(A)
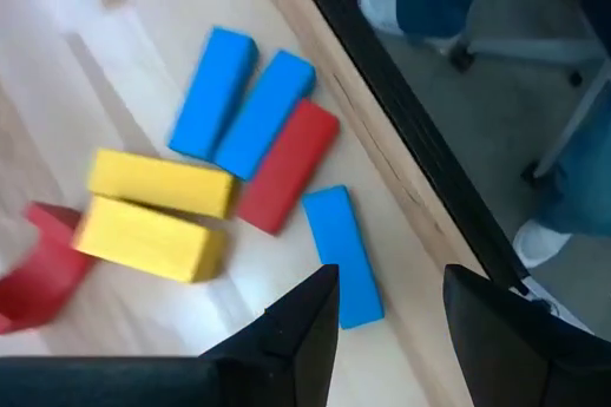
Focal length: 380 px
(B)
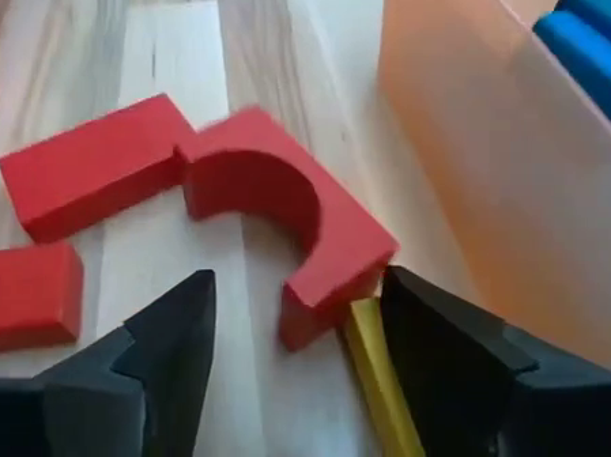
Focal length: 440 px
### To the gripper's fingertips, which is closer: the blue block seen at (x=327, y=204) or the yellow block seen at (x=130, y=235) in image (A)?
blue block

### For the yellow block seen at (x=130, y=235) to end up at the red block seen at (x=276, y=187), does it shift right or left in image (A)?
right

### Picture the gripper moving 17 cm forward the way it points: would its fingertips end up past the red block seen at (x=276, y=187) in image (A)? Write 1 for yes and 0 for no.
1

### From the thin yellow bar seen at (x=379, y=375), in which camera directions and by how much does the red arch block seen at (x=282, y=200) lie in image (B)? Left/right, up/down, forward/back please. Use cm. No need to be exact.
left: 2, then up: 4, then forward: 3

